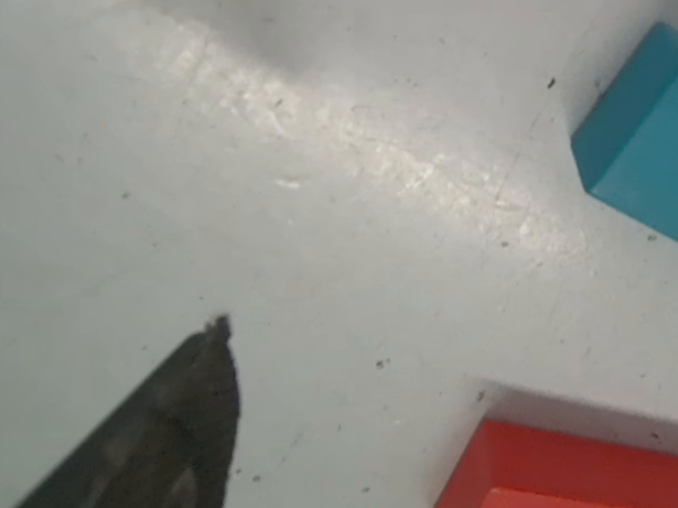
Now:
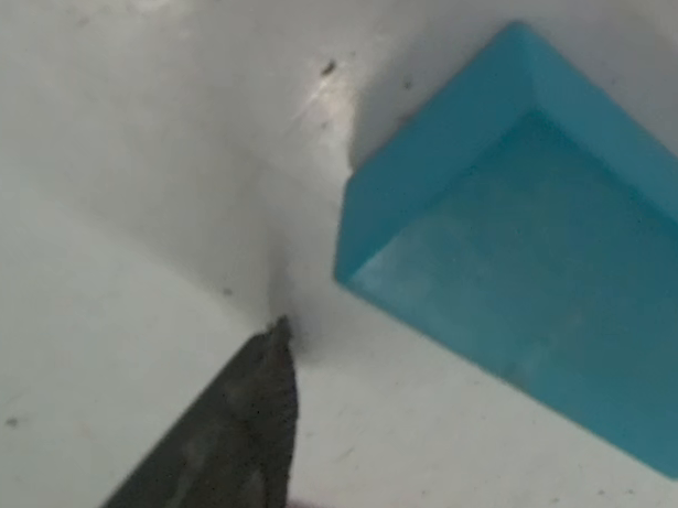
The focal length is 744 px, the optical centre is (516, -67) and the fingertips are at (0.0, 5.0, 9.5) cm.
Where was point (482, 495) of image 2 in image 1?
out of view
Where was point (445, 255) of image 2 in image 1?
[647, 168]
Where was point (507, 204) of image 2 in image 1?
[674, 130]
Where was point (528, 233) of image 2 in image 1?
out of view
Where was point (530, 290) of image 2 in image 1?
out of view
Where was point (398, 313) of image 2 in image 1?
[624, 209]
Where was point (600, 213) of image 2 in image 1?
out of view
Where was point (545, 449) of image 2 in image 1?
out of view
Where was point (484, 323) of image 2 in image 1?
[676, 207]
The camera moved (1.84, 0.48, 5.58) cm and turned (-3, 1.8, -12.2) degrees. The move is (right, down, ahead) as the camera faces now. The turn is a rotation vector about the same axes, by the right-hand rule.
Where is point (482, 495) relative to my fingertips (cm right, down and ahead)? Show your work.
Same point in image 1: out of view, so can't triangulate
Depth by eye ≈ 12.2 cm
Right of the camera ≈ -0.6 cm
Down from the camera ≈ 8.6 cm
Offset = (right, down, depth) - fingertips = (-0.6, 8.6, 12.2) - (0.0, 5.0, 9.5) = (-0.6, 3.6, 2.7) cm
If I closed now, would that point be between the fingertips? no
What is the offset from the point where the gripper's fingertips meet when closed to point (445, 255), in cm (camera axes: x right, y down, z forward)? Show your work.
Same point in image 1: (647, 168)
Lens distortion: small
With the camera's turn undone = (647, 168) rotated by (3, -1.8, 12.2) degrees = (574, 145)
Disparity in x = 574 - 445 = 129 px
Pixels from centre = 574 - 516 = 58 px
Depth = (focal length × move right - pixels from centre × move ahead) / disparity = (744 × 1.84 - 58 × 5.58) / 129 = (1368.96 - 323.64) / 129 = 1045.32 / 129 = 8.1 cm
Right of the camera ≈ -0.8 cm
Down from the camera ≈ 3.3 cm
Offset = (right, down, depth) - fingertips = (-0.8, 3.3, 8.1) - (0.0, 5.0, 9.5) = (-0.8, -1.7, -1.4) cm
If I closed now, would that point be between the fingertips? no
